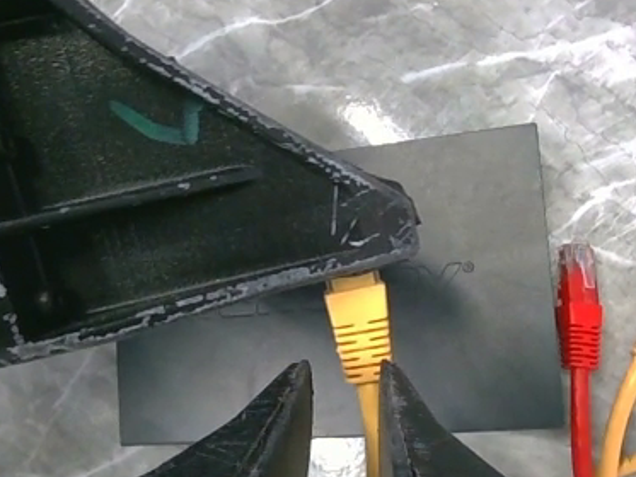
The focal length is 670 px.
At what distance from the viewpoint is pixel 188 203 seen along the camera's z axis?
0.14 metres

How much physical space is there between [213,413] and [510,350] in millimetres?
106

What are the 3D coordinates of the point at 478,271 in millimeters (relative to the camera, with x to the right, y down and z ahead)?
(53, 11, 217)

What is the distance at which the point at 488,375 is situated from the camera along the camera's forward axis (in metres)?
0.21

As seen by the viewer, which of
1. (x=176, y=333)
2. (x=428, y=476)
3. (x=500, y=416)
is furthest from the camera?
(x=176, y=333)

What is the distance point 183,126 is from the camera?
0.13 m

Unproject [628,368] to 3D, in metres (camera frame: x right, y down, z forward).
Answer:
(0.107, 0.045, 0.221)

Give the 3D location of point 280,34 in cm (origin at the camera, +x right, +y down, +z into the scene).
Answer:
(-1.4, -8.1, 28.0)

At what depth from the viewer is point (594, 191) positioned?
23.4cm

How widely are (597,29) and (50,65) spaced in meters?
0.19

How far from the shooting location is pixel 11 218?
0.12 metres

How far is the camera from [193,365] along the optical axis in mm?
242

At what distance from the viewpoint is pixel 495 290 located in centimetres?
21.4

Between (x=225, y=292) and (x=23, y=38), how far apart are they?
0.06 meters

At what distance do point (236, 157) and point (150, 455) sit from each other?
0.18 m

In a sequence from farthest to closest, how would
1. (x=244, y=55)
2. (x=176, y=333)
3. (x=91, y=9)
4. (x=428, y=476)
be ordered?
(x=244, y=55) → (x=176, y=333) → (x=91, y=9) → (x=428, y=476)

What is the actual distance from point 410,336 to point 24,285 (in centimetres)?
13.0

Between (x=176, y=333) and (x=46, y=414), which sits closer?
(x=176, y=333)

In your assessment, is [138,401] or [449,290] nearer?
[449,290]

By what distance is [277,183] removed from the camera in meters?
0.14

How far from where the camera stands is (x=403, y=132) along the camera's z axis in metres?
0.26

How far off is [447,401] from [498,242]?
0.178ft

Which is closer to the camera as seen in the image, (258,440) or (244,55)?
(258,440)
